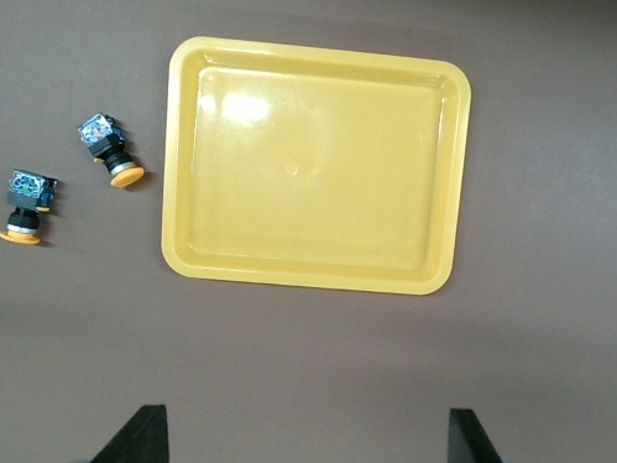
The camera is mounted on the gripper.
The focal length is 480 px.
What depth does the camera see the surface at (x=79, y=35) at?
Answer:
560 mm
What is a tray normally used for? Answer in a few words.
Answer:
Holding or carrying things
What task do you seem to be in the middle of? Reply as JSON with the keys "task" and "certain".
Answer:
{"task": "possibly putting the small parts on the tray", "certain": false}
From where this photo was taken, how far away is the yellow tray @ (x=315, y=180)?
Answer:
564 mm
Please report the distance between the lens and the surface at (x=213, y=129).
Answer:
563 mm
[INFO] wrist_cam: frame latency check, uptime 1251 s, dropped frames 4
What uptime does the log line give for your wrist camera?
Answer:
The log line gives an uptime of 1251 s.
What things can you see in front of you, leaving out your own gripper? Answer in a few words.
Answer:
A yellow tray and two orange-capped buttons
